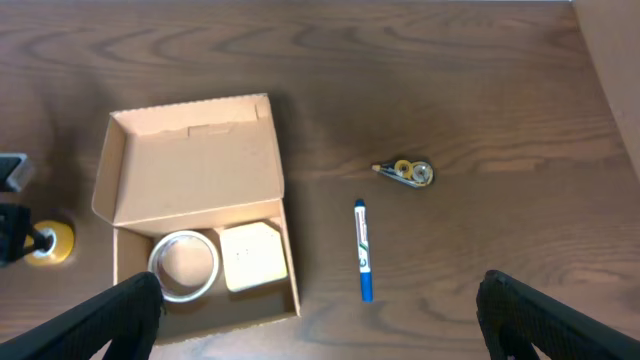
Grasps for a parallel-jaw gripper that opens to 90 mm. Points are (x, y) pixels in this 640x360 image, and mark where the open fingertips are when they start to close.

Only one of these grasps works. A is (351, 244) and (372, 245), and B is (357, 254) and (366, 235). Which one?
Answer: A

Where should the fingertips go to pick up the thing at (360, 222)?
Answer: [[349, 245], [375, 244]]

